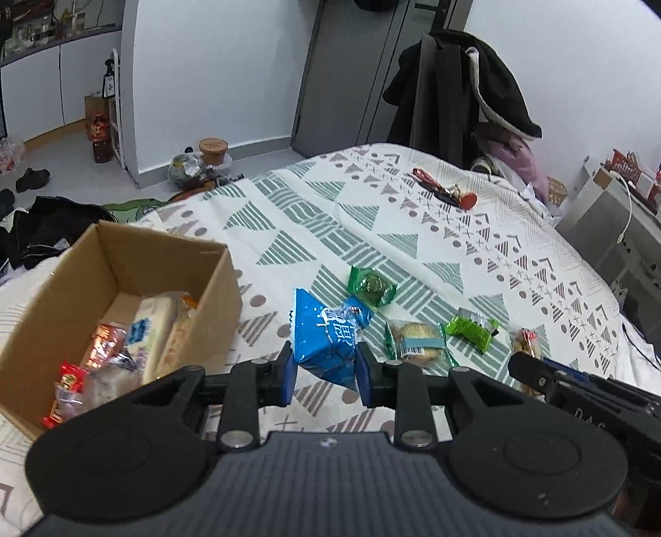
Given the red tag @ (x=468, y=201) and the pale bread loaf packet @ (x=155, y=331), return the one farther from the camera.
the red tag

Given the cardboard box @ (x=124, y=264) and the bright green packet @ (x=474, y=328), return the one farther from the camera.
the bright green packet

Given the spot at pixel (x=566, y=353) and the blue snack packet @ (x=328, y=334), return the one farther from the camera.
the spot at pixel (x=566, y=353)

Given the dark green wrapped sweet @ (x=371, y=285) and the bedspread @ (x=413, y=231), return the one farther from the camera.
the bedspread

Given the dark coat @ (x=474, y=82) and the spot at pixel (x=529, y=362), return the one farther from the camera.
the dark coat @ (x=474, y=82)

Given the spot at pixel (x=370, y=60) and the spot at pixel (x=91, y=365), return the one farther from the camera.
the spot at pixel (x=370, y=60)

